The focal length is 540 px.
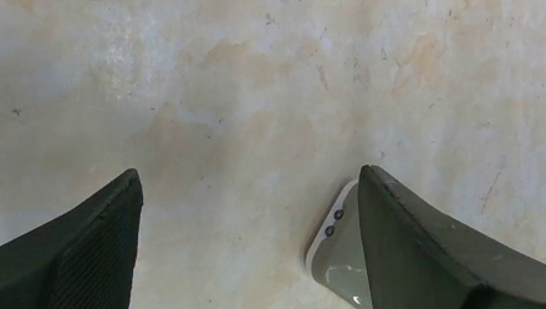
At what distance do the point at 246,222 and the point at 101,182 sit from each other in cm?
6.4

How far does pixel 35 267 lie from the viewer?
0.263 feet

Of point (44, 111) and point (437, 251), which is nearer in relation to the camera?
point (437, 251)

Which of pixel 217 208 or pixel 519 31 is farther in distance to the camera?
pixel 519 31

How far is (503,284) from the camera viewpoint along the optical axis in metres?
0.07

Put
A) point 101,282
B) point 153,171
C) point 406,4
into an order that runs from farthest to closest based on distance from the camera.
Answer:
point 406,4 → point 153,171 → point 101,282

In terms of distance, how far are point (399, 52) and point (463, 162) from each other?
86 millimetres

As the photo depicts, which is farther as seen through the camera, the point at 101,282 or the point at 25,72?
the point at 25,72

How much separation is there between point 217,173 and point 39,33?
0.264 ft

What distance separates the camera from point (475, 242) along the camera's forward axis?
97 millimetres

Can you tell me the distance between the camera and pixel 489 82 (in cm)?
30.7

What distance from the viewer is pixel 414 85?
26.5 centimetres

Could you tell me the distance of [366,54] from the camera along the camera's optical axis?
240 millimetres

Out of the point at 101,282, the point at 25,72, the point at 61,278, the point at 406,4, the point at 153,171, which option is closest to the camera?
the point at 61,278

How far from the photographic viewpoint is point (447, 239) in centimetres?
9.8

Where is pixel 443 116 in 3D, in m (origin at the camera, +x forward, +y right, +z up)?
(0.285, 0.089, 0.020)

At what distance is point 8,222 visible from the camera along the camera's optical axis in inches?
6.21

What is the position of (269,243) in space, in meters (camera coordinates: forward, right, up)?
(0.224, -0.002, -0.036)

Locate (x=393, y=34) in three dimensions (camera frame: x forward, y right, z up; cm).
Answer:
(24.9, 5.6, 5.6)

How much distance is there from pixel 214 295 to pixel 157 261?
0.103ft

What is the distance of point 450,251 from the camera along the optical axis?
9.2 cm

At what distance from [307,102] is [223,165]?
0.152 feet

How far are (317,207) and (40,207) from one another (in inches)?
4.65
